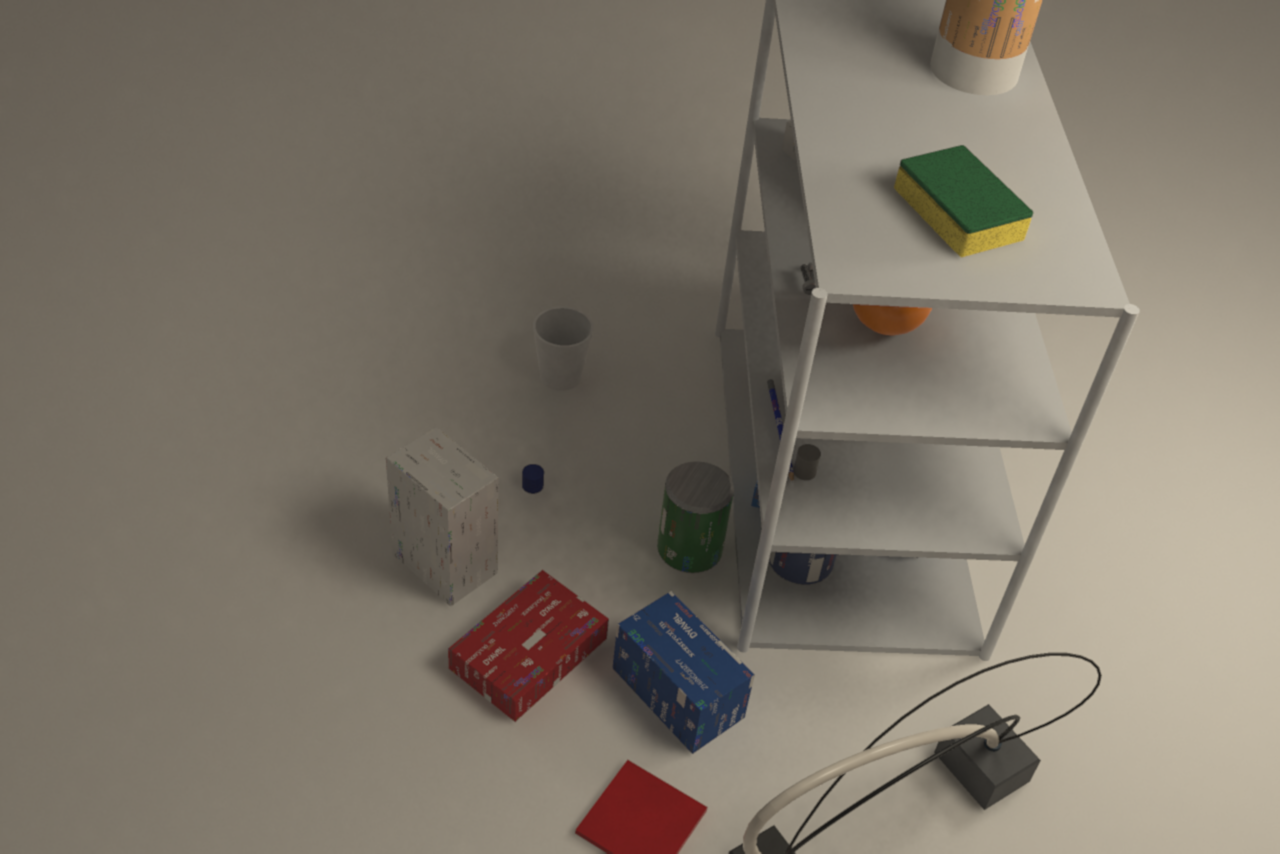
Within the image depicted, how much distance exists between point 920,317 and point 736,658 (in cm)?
37.8

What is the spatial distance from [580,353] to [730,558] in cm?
31.7

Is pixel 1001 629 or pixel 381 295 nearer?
pixel 1001 629

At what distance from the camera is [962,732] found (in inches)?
51.10

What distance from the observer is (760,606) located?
1554 mm

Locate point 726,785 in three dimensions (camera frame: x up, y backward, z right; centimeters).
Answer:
(-35.1, -140.9, 8.5)

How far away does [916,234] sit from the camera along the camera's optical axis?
1.239 metres

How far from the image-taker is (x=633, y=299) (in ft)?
6.259

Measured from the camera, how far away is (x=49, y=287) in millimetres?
1837

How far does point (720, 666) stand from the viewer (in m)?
1.412

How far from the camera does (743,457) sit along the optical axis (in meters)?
1.708

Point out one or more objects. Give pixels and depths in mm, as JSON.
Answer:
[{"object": "can", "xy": [694, 516], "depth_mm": 1518}, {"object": "bolt", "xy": [807, 280], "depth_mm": 1422}]

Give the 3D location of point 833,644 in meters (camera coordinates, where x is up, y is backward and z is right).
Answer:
(-0.231, -1.526, 0.205)

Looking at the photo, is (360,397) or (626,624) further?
(360,397)

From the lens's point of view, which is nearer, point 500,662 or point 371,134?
point 500,662

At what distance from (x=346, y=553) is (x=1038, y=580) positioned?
2.537ft

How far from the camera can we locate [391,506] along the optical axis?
151.5 cm

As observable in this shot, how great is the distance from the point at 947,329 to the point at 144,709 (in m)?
0.873
